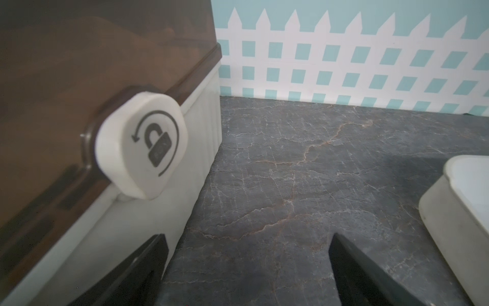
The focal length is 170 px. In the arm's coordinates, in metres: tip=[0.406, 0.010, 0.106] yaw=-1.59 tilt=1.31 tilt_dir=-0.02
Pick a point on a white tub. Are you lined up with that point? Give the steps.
White tub: pixel (444, 220)
Where the gripper would land if it went straight down: (245, 288)
Offset right in the image ≈ 0.196 m
Offset up in the image ≈ 0.045 m
Image right, in the arm's axes = (cos(yaw), sin(yaw)) = (cos(-1.59), sin(-1.59)) = (-0.019, -1.000)
Image up, in the arm's axes = (-sin(yaw), cos(yaw)) = (1.000, -0.019)
Move = offset right · image right + offset up · image up = 0.196 · (-0.019, -1.000) + 0.045 · (1.000, -0.019) = (0.041, -0.197) m
Target = tip + move = (0.406, 0.010) + (0.041, -0.197) = (0.447, -0.187) m
Distance to move = √(0.041² + (-0.197)²) = 0.201 m
Lined up (within 0.02 m)? 0.201 ≥ 0.02, so no
